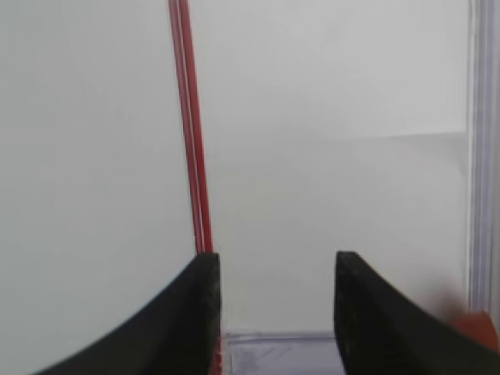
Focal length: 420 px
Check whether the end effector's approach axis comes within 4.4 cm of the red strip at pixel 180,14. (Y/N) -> N
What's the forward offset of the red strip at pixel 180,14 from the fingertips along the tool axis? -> about 15.1 cm
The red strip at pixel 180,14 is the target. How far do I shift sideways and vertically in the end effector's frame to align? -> left: 5.2 cm, up: 7.3 cm
